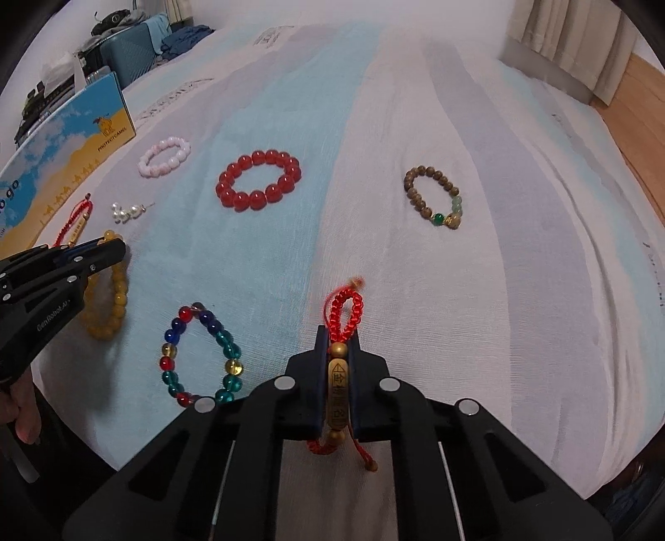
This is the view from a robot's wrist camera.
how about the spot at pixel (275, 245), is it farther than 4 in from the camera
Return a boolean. true
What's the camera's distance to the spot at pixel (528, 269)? The camera is 0.173 m from the spot at pixel (528, 269).
